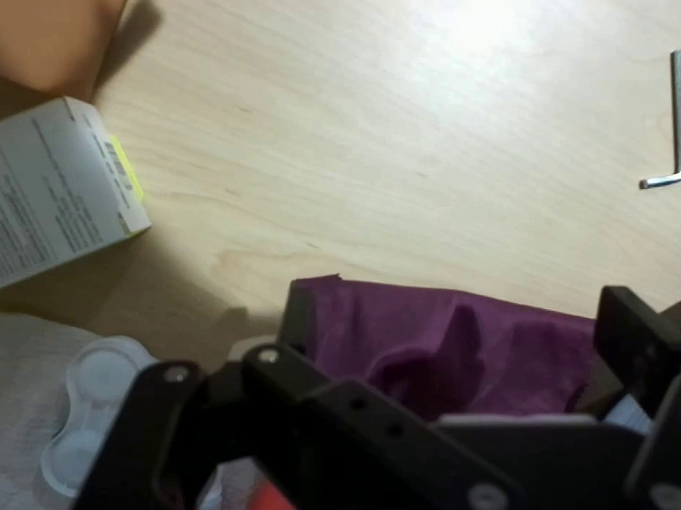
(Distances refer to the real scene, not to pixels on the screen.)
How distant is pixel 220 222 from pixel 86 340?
7.3 cm

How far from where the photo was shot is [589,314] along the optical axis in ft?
0.795

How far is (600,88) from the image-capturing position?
0.742 feet

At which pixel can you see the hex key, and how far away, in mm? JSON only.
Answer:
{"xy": [680, 114], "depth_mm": 229}

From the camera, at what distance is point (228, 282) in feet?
0.738

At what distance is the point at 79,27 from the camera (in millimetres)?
185

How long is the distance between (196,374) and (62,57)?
0.440ft

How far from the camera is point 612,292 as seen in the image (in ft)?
0.481

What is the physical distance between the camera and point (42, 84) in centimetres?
17.9

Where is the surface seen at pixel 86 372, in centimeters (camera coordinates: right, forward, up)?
(-10.0, 21.0, -4.6)

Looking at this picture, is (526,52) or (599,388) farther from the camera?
(599,388)

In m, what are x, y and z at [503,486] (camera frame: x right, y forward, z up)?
(0.022, 0.070, -0.032)

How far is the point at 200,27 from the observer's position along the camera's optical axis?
20.9 centimetres

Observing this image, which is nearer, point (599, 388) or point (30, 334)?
point (30, 334)

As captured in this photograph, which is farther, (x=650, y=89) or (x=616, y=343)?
(x=650, y=89)

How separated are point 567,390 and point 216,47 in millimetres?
214

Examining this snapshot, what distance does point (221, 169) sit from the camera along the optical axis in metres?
0.218

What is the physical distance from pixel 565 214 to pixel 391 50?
107mm
